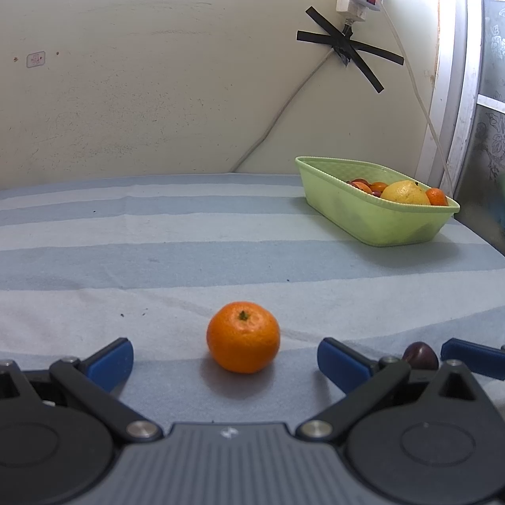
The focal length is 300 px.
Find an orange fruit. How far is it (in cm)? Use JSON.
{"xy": [242, 333], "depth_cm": 13.7}
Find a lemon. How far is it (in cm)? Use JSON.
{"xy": [405, 192], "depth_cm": 26.9}
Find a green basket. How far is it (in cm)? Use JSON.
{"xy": [379, 222], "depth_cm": 24.8}
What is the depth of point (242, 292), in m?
0.203
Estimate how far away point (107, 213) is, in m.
0.297
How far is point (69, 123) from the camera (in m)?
0.371
